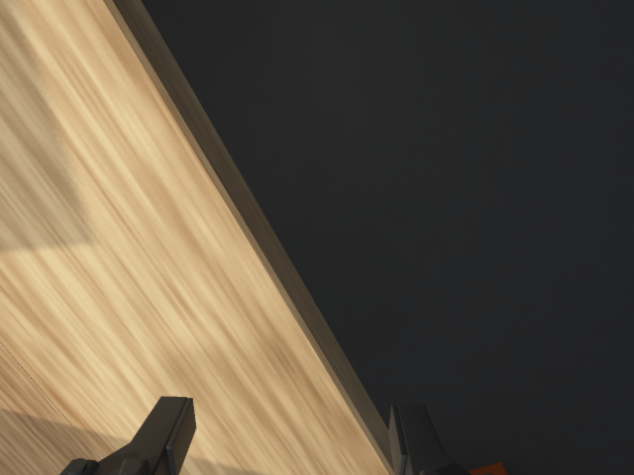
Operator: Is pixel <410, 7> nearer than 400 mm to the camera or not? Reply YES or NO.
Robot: NO.
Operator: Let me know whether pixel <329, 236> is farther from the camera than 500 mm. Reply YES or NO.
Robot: YES.
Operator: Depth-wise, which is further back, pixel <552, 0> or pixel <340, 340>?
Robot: pixel <340, 340>
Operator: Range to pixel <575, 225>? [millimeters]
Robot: 1070
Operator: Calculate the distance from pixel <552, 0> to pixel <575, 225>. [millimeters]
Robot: 544
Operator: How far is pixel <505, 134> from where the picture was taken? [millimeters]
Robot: 996
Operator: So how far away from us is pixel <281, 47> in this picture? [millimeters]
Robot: 951
